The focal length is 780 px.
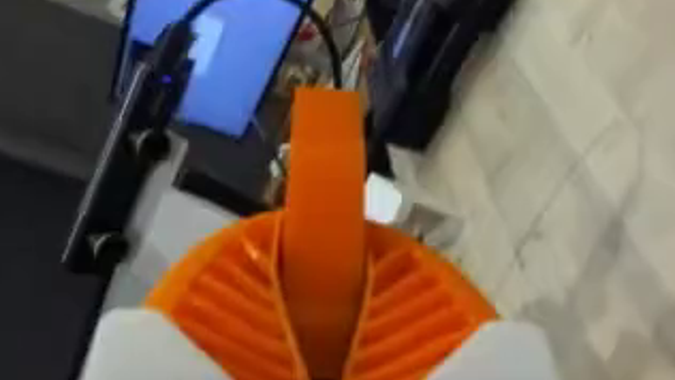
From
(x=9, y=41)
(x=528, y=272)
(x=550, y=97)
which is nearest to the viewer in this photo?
(x=528, y=272)

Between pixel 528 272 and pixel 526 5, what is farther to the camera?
pixel 526 5

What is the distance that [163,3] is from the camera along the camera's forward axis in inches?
61.32

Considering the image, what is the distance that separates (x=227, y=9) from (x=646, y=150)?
121.3 centimetres

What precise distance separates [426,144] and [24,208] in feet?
8.817

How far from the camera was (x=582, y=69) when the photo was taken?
608 mm

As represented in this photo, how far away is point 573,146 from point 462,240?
0.157 metres

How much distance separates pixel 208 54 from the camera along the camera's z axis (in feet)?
5.522

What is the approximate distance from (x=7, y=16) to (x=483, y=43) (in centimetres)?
285.7

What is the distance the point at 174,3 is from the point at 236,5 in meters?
0.124

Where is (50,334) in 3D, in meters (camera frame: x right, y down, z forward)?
(-1.027, 0.516, 2.742)

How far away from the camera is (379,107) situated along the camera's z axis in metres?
0.880

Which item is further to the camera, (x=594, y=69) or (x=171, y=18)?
(x=171, y=18)

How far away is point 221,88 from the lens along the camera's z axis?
5.824 feet

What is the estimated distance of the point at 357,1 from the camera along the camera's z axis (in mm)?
1928

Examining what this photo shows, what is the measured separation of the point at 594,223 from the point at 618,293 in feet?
0.202

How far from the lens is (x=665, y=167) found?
0.477 m

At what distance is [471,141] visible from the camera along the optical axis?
0.760 metres

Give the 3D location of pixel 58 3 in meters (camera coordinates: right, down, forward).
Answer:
(-1.145, -0.769, 3.158)

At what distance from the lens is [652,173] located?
1.596 ft

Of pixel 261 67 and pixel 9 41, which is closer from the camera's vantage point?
pixel 261 67

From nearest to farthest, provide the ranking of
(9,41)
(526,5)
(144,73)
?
(144,73)
(526,5)
(9,41)

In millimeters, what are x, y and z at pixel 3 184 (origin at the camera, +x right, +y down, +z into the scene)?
(-1406, -23, 3220)
